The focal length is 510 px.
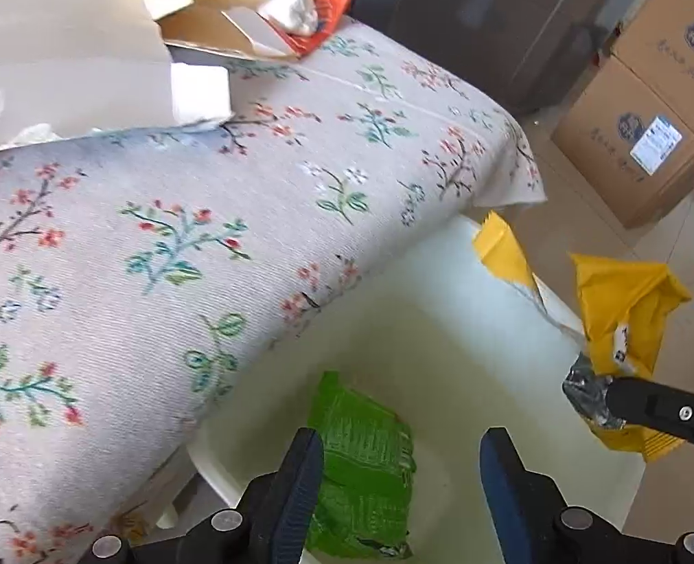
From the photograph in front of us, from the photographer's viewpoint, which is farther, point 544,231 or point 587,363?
point 544,231

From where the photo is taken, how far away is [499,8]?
1.720 feet

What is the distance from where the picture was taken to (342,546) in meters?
0.30

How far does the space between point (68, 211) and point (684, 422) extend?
0.832 ft

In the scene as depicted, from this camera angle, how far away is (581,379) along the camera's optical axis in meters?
0.16

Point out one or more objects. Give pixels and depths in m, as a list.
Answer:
- green wrapper (362, 479): 0.338 m
- floral cloth (141, 252): 0.146 m
- yellow wrapper (622, 308): 0.147 m

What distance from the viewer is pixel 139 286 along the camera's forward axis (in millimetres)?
137

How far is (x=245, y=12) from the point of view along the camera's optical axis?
0.23 metres

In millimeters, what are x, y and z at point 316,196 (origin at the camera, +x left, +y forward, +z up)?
(13, 181, 37)

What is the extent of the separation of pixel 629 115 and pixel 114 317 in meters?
1.06

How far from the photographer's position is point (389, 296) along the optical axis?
0.32 meters

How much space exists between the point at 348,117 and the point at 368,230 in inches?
3.29

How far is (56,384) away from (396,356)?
30.5 centimetres

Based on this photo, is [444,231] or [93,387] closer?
[93,387]

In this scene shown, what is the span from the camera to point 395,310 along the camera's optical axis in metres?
0.33

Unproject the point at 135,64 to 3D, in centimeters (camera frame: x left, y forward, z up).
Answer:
(10.6, 17.0, 10.7)

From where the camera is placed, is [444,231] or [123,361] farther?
[444,231]

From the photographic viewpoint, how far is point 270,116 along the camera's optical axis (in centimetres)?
21.0
